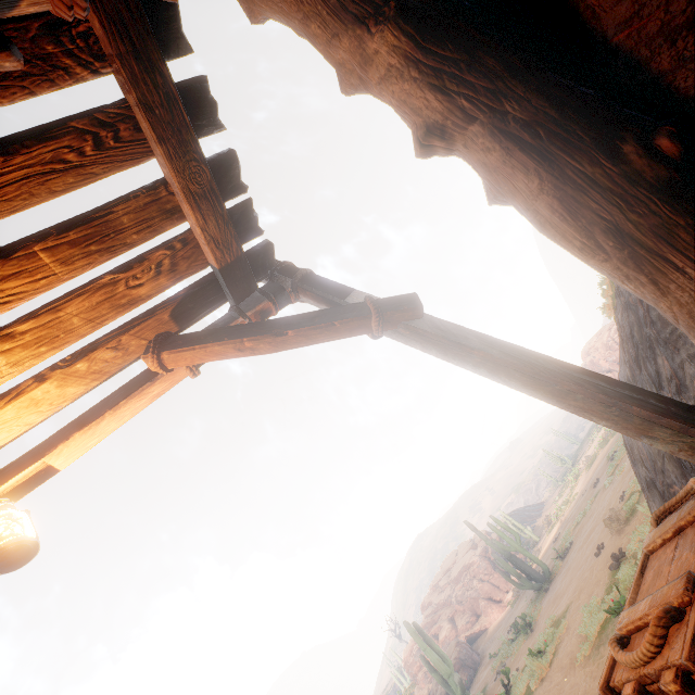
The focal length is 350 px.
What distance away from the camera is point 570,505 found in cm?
2234

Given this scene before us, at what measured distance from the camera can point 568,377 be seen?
208 centimetres

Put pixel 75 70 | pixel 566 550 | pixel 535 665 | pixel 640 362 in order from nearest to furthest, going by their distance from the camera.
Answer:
pixel 75 70
pixel 640 362
pixel 535 665
pixel 566 550

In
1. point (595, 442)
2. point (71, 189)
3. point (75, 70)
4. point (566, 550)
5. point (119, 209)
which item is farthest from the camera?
point (595, 442)

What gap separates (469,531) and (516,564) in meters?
65.8

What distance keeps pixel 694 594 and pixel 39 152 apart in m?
3.64

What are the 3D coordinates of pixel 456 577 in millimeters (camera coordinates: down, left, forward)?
(17319, -8229, 26203)

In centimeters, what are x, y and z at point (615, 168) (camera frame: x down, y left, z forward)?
(-59, -88, 114)

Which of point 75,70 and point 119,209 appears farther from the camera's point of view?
point 119,209

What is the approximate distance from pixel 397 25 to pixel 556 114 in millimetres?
658

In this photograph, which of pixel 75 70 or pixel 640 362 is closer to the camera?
pixel 75 70

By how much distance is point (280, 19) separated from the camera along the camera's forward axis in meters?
1.75

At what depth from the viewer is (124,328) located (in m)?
2.76

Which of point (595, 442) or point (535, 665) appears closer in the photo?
point (535, 665)

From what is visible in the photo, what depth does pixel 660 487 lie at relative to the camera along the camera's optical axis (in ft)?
14.6

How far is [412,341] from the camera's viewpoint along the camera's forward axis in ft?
8.84

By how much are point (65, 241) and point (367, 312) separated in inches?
80.5

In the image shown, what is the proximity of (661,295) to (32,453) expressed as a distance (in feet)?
12.1

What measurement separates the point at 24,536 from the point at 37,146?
89.1 inches

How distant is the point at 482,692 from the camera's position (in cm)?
1380

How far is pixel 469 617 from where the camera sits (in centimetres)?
2347

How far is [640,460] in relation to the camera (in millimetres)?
4883

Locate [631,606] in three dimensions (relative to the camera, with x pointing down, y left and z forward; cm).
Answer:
(117, -128, 157)
